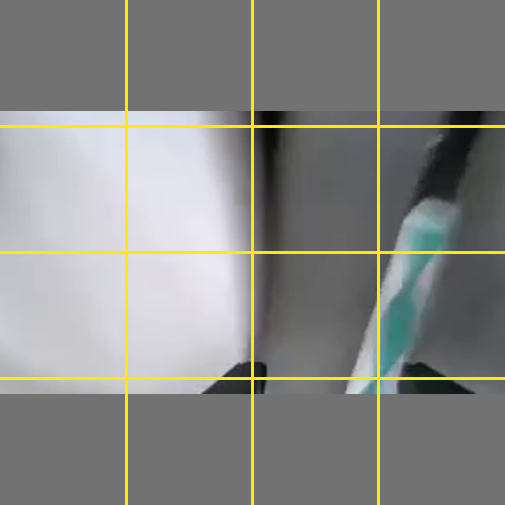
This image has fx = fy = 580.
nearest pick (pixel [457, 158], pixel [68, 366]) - Pixel [457, 158]
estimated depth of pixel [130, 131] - 0.126 metres
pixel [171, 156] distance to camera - 0.122 metres
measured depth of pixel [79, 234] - 0.162 metres
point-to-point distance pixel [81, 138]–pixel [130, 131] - 0.018 metres
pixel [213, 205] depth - 0.121 metres
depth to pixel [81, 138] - 0.138 metres
